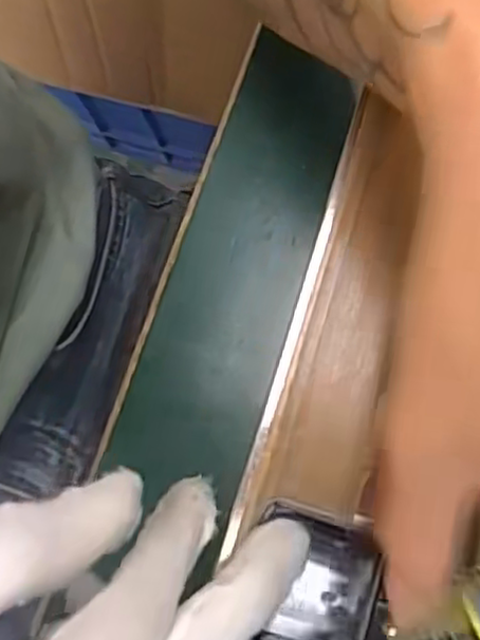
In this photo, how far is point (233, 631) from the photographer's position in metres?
0.211

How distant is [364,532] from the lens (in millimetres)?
231

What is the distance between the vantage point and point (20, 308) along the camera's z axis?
0.403 m

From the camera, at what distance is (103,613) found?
198 mm

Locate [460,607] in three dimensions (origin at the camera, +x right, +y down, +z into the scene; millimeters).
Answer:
(54, 68, 173)

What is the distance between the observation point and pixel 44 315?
0.414 metres

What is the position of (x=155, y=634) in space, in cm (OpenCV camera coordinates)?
(-2.0, 8.1, 20.5)

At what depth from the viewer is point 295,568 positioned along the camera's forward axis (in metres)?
0.225

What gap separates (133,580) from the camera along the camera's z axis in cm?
20.6

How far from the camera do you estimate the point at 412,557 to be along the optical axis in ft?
0.573

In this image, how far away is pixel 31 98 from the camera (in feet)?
1.482
